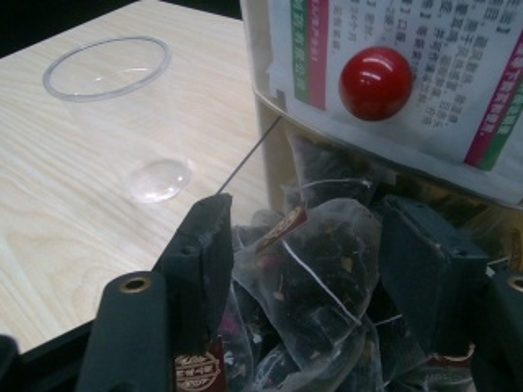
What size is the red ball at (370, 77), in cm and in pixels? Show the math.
True span ≈ 1.7 cm
Endpoints: (351, 58), (401, 108)
Span in the image = √((401 - 351)² + (108 - 58)²) = 71 px
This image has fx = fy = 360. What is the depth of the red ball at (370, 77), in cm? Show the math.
Depth = focal length · true span / span in the image = 360 · 1.7 / 71 = 8.6 cm
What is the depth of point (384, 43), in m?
0.087
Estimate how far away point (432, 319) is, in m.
0.073
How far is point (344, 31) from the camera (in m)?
0.092
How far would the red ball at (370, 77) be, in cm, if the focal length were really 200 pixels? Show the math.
Depth = focal length · true span / span in the image = 200 · 1.7 / 71 = 4.8 cm
